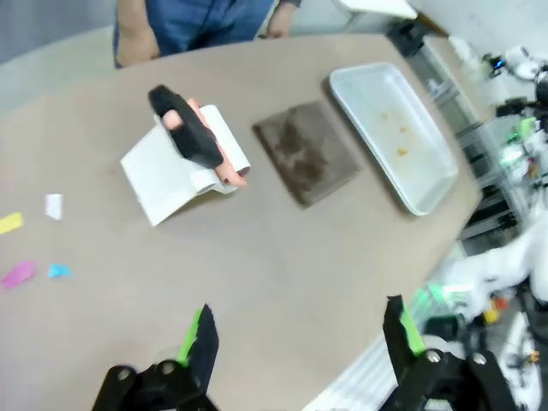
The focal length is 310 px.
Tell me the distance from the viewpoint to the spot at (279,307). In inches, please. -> 16.7 in or so.
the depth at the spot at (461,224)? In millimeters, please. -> I'd estimate 711 mm.
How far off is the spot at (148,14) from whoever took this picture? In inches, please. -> Maybe 20.5 in.
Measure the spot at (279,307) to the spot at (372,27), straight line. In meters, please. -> Looks like 3.141 m.
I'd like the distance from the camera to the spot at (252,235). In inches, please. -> It's 17.3 in away.
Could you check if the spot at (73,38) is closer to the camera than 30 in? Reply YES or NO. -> NO
